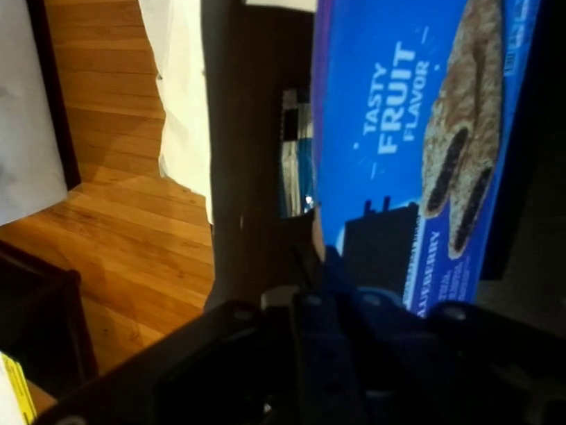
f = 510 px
Please report the distance between the lens and the spot at (x=326, y=341).
0.10 m
If I drew a straight line from the spot at (x=45, y=277) to the spot at (x=105, y=7), how long would it be?
1.25 m
I'm wondering how far the spot at (x=164, y=89) is from the spot at (x=134, y=78).
1.26 m
What distance is the spot at (x=45, y=277) from the camera at?
2.16 m
The spot at (x=78, y=130): less than 0.8 m from camera?
No
How far off is the spot at (x=55, y=56) from whoever took this picture?
1.67 m
the spot at (x=164, y=89) further from lens than the spot at (x=134, y=78)
No
